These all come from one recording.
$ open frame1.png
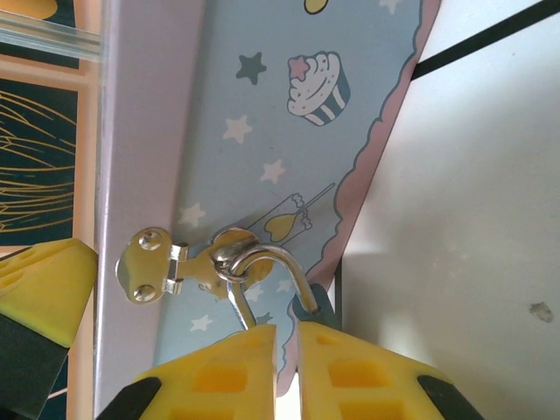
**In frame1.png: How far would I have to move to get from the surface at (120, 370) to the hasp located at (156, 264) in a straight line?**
40 mm

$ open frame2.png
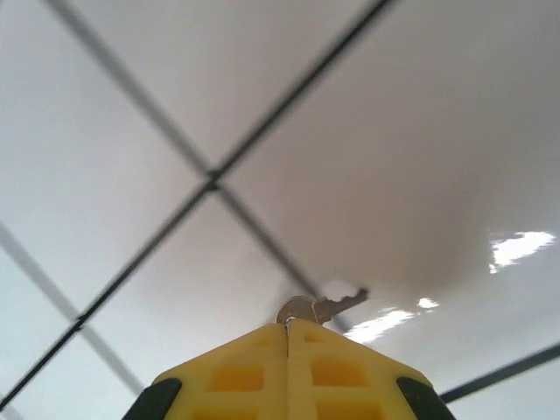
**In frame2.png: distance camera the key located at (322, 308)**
112 mm

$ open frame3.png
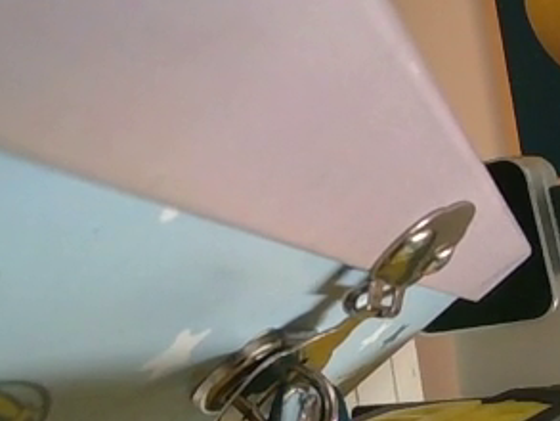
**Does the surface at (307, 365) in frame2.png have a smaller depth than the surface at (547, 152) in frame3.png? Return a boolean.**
True

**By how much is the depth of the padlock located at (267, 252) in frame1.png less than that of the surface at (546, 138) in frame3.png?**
570 mm

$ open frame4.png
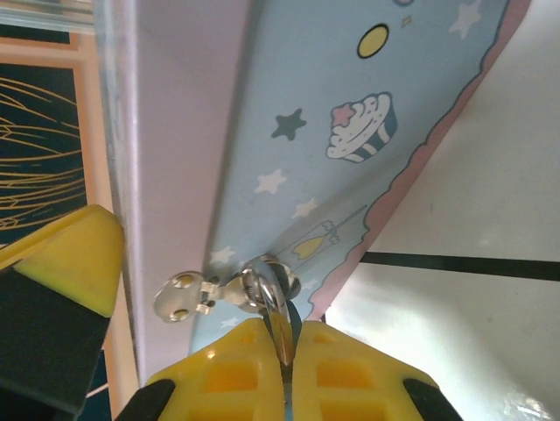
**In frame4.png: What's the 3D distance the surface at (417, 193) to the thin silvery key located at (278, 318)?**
52 mm

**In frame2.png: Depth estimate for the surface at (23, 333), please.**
169 mm

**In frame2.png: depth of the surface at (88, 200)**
131 mm

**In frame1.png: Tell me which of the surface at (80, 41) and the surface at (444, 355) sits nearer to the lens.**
The surface at (444, 355)

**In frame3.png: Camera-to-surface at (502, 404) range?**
157 mm

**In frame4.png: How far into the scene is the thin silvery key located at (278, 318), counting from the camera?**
86 mm

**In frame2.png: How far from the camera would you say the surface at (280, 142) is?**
101 mm

